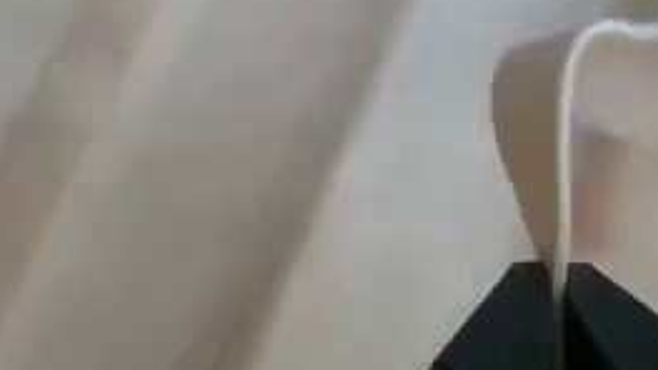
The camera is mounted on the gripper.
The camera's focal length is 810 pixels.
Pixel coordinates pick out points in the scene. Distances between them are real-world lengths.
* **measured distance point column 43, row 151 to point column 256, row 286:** 0.04 m
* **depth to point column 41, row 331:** 0.15 m
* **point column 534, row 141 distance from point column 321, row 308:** 0.05 m
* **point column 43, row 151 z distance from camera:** 0.16 m
